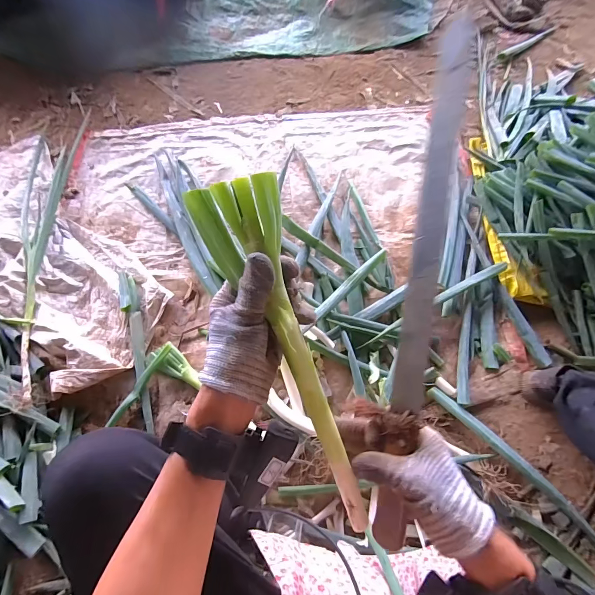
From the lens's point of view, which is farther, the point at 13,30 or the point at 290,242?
the point at 13,30

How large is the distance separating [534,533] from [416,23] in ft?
5.304

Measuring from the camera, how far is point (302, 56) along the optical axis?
123.6cm

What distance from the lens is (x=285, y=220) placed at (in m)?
0.848

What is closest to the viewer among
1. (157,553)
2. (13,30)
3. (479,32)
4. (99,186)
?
(157,553)

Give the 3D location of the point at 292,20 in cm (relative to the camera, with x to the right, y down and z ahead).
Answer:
(-2.3, -99.9, 130.0)

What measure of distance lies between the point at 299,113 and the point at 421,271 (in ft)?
3.294

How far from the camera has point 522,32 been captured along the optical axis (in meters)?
1.380

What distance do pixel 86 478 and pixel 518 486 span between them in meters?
0.806

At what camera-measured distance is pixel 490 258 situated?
883 millimetres

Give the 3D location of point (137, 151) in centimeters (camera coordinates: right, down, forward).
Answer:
(-48.9, -43.8, 103.3)

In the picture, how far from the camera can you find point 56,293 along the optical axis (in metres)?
0.820

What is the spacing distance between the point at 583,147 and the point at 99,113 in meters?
1.402

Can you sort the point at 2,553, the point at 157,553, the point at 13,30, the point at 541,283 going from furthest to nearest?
the point at 13,30
the point at 541,283
the point at 2,553
the point at 157,553

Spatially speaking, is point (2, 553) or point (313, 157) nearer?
point (2, 553)

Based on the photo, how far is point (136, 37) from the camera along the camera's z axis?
1187 mm

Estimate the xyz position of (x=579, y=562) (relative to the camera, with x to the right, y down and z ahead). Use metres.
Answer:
(0.535, 0.506, 0.614)

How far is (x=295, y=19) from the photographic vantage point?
1300 mm

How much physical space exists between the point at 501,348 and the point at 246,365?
0.726 metres

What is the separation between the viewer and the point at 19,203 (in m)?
0.915

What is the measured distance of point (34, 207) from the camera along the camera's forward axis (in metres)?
0.889

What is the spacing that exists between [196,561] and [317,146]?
3.500ft

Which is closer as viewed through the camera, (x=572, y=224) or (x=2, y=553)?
(x=2, y=553)
